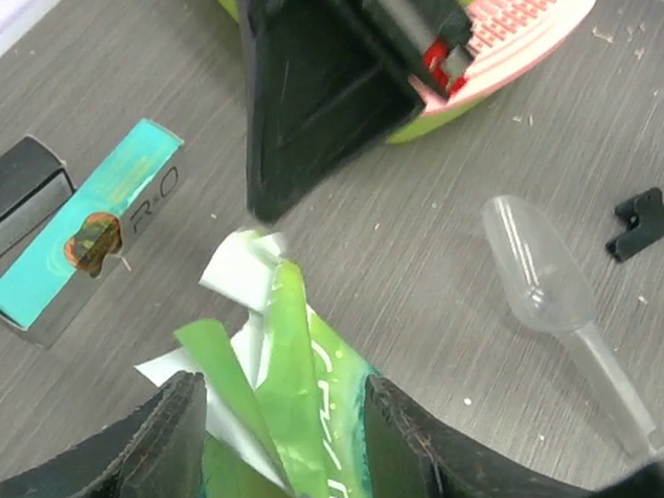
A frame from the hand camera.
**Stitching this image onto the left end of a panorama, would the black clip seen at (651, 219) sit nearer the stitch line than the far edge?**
Yes.

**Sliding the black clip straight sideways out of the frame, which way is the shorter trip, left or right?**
Right.

